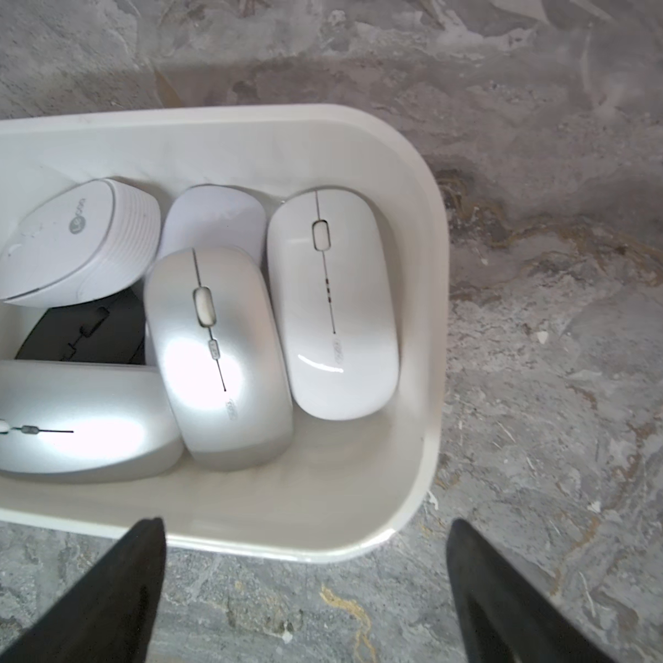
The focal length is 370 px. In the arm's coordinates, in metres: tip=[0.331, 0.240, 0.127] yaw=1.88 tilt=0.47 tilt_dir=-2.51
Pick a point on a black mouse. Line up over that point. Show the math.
Black mouse: pixel (92, 332)
Going straight down, the gripper lands at: (340, 420)
Error right in the picture: about -0.135 m
Error up in the picture: about 0.045 m
Picture right, in the arm's axes = (cos(yaw), sin(yaw)) = (cos(1.88), sin(1.88)) = (-0.304, 0.953)
Picture up, in the arm's axes = (-sin(yaw), cos(yaw)) = (-0.953, -0.304)
Move = error right * picture right + error up * picture up = -0.135 * (-0.304, 0.953) + 0.045 * (-0.953, -0.304) = (-0.002, -0.142) m
Goal = tip + move = (0.331, 0.240) + (-0.002, -0.142) = (0.329, 0.098) m
Length of the move = sqrt((-0.002)^2 + (-0.142)^2) = 0.142 m
Lined up before moving (within 0.02 m)? 0.142 >= 0.02, so no
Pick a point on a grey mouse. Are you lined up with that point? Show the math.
Grey mouse: pixel (214, 335)
Going straight down, the gripper lands at: (340, 420)
Error right in the picture: about -0.055 m
Error up in the picture: about 0.046 m
Picture right, in the arm's axes = (cos(yaw), sin(yaw)) = (cos(1.88), sin(1.88)) = (-0.304, 0.953)
Picture up, in the arm's axes = (-sin(yaw), cos(yaw)) = (-0.953, -0.304)
Move = error right * picture right + error up * picture up = -0.055 * (-0.304, 0.953) + 0.046 * (-0.953, -0.304) = (-0.027, -0.066) m
Goal = tip + move = (0.331, 0.240) + (-0.027, -0.066) = (0.304, 0.174) m
Length of the move = sqrt((-0.027)^2 + (-0.066)^2) = 0.071 m
Lined up (within 0.02 m)? 0.071 >= 0.02, so no
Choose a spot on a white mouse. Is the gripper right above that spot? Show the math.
White mouse: pixel (332, 300)
Going straight down, the gripper lands at: (340, 420)
Error right in the picture: about -0.003 m
Error up in the picture: about 0.061 m
Picture right, in the arm's axes = (cos(yaw), sin(yaw)) = (cos(1.88), sin(1.88)) = (-0.304, 0.953)
Picture up, in the arm's axes = (-sin(yaw), cos(yaw)) = (-0.953, -0.304)
Move = error right * picture right + error up * picture up = -0.003 * (-0.304, 0.953) + 0.061 * (-0.953, -0.304) = (-0.057, -0.021) m
Goal = tip + move = (0.331, 0.240) + (-0.057, -0.021) = (0.274, 0.219) m
Length of the move = sqrt((-0.057)^2 + (-0.021)^2) = 0.061 m
Lined up (within 0.02 m)? 0.061 >= 0.02, so no
